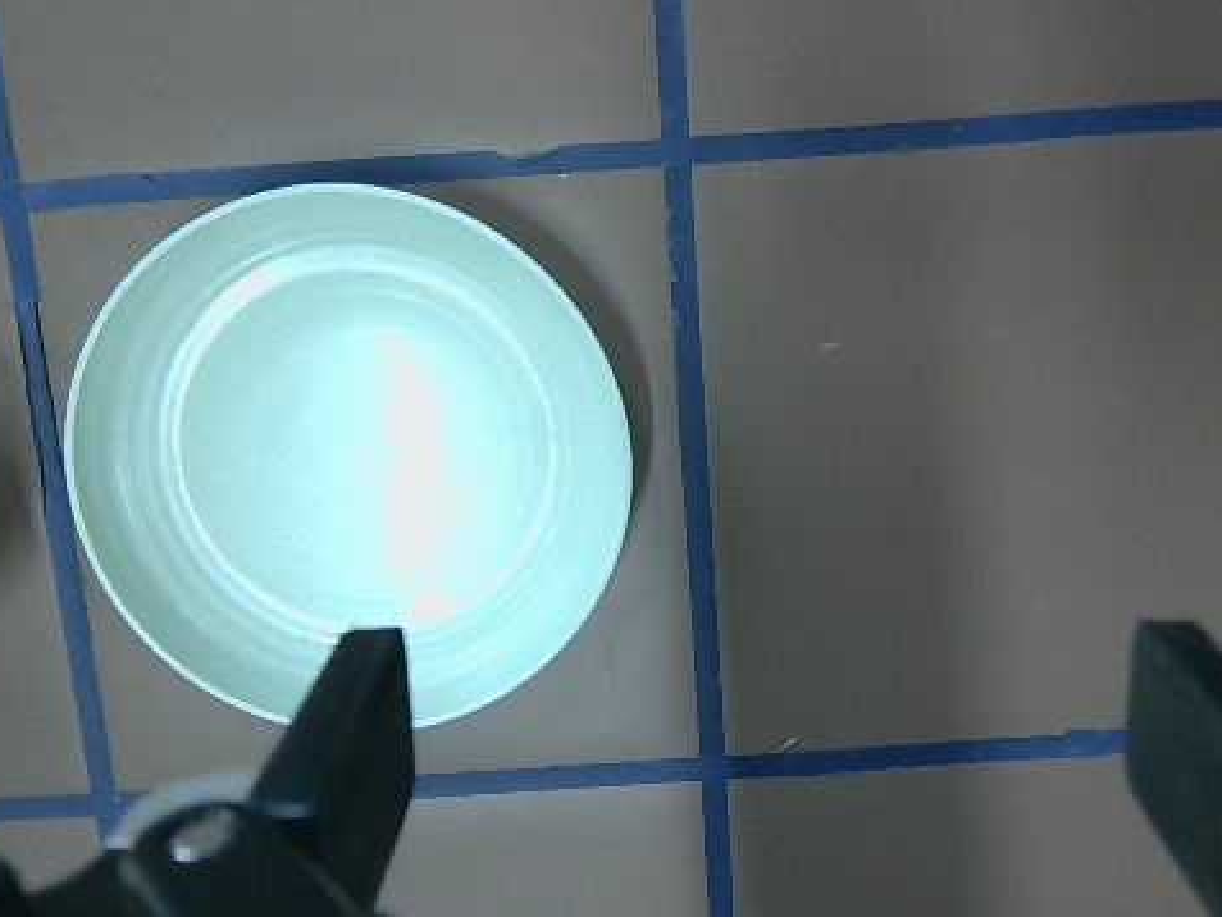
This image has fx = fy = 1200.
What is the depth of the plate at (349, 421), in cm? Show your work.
Real size ≈ 19.9 cm
Edge pixels: (65, 448), (631, 459)
Size in pixels = √((631 − 65)² + (459 − 448)²) = 566 px
Depth = focal length × real size ÷ size in pixels = 1200 × 19.9 ÷ 566 = 42.2 cm
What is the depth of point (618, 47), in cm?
42.0
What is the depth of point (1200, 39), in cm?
42.0
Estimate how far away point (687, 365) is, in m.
0.439
